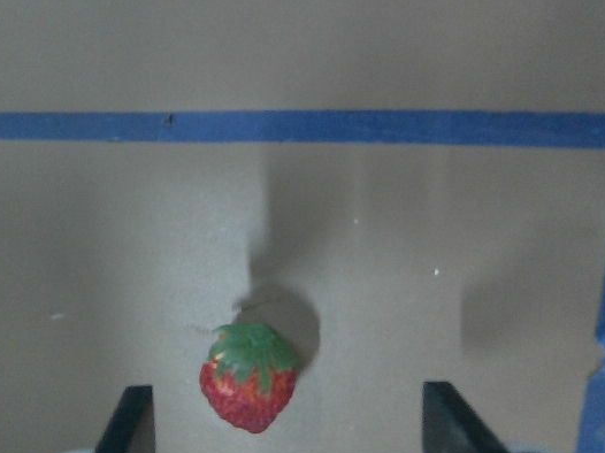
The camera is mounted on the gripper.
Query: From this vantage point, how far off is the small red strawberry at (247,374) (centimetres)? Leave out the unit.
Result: 16.7
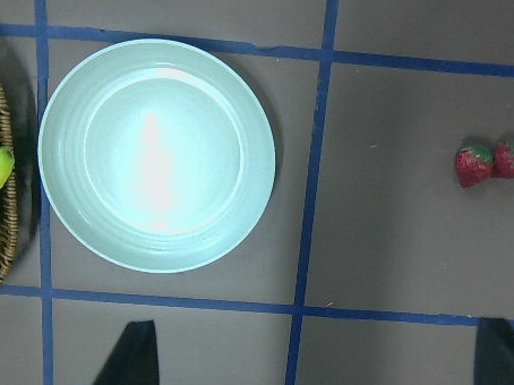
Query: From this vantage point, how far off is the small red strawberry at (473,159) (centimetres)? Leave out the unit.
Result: 44.9
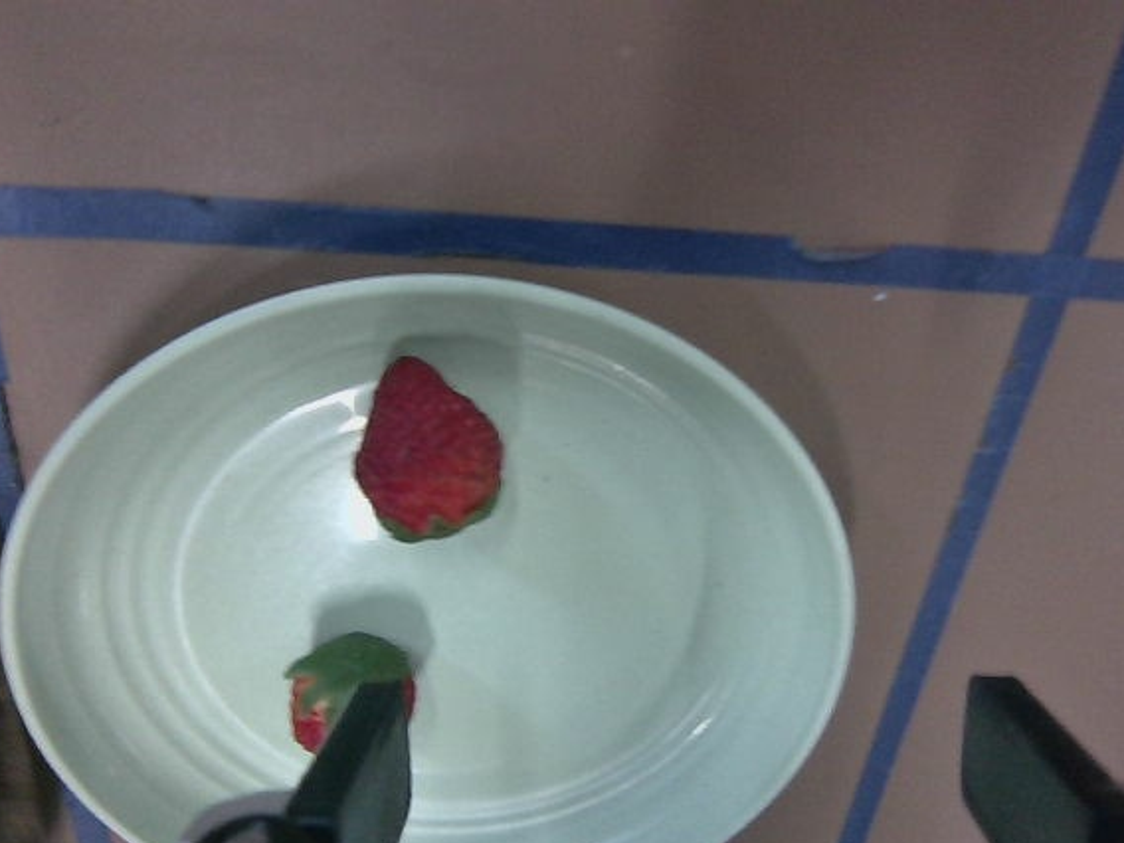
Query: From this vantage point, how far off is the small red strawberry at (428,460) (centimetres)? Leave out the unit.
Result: 18.8
